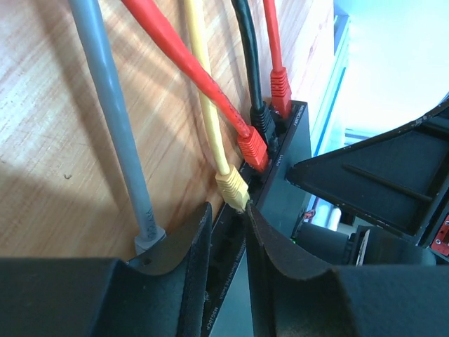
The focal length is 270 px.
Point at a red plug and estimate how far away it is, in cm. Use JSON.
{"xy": [253, 147], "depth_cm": 14.9}
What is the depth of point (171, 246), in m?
0.087
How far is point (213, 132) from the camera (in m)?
0.118
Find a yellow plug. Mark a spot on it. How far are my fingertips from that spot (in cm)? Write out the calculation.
Where the fingertips would meet: at (227, 208), depth ~ 14.9 cm
Yellow plug: at (233, 187), depth ~ 14.0 cm
Ahead = object depth - fingertip depth = 14.0 - 14.9 = -0.9 cm
Right of the fingertips ~ 0.3 cm
Down from the fingertips ~ -1.2 cm
Straight-line distance = sqrt(ahead**2 + right**2 + down**2) = sqrt((-0.9)**2 + 0.3**2 + (-1.2)**2) = 1.5 cm
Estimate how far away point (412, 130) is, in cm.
15.0
